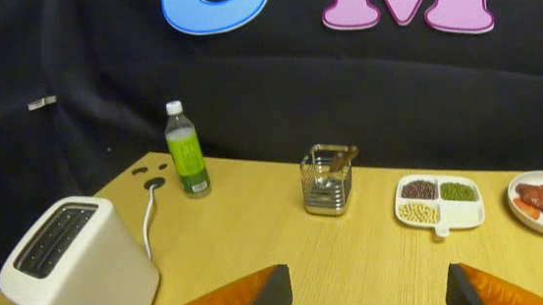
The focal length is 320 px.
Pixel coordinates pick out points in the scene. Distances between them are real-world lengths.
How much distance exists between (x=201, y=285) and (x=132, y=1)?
75.0cm

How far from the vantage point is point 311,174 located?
538mm

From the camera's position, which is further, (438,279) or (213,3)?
(213,3)

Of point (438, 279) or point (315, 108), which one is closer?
point (438, 279)

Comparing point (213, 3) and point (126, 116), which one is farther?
point (126, 116)

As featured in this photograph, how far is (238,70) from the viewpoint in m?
0.706

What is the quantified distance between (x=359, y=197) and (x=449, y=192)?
0.549 feet

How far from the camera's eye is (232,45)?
0.681 meters

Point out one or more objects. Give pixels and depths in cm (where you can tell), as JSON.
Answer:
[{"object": "metal utensil holder", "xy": [327, 180], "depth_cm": 52.7}, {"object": "white toaster", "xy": [78, 267]}, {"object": "wooden table", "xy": [367, 262], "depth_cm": 42.9}, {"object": "green bottle", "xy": [187, 152], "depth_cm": 61.9}]

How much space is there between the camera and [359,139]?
0.700 meters

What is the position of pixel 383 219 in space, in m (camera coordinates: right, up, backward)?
(0.184, -0.132, -0.510)

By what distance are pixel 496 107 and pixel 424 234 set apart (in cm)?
37.4

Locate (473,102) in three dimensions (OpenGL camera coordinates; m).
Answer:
(0.417, 0.124, -0.571)

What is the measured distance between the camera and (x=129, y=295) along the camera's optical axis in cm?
35.1

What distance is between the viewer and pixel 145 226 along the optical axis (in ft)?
1.837

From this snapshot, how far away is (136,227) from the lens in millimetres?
583

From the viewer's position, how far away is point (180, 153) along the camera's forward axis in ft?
2.023

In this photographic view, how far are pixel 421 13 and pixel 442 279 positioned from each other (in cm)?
54.8
